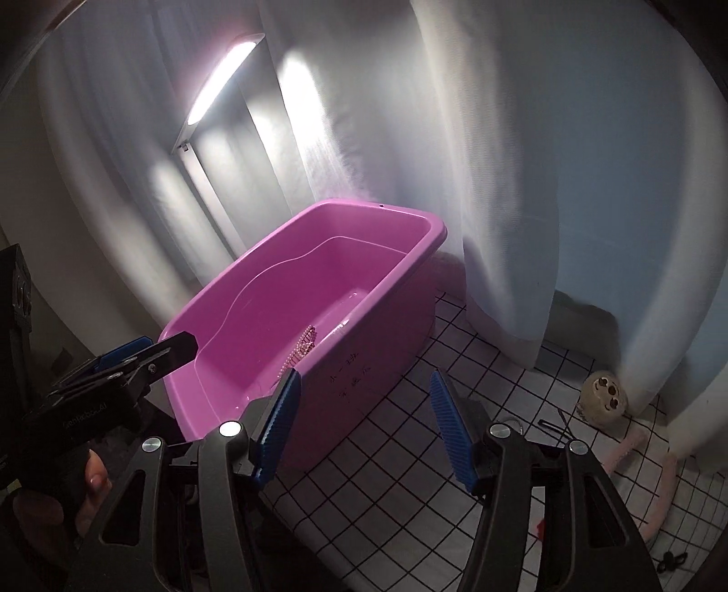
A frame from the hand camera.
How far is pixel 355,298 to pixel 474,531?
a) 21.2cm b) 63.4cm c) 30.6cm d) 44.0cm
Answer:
d
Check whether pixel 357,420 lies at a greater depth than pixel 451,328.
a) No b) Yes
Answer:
a
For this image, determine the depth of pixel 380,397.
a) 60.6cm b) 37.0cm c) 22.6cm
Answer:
b
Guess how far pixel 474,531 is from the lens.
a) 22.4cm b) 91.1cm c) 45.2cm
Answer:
a
